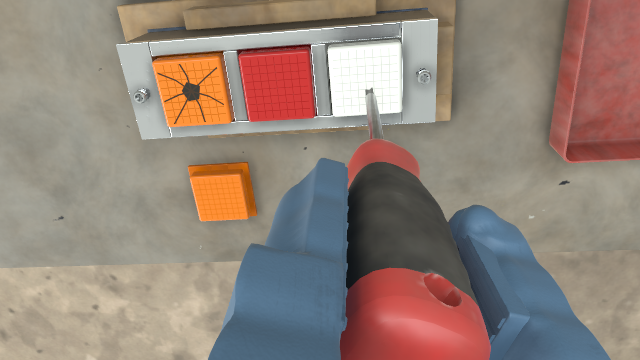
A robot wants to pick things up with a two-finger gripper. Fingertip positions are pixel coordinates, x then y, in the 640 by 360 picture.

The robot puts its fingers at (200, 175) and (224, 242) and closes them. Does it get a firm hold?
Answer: No

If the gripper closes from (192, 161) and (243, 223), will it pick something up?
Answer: Yes

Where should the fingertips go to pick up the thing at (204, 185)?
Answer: [[187, 193], [261, 189]]

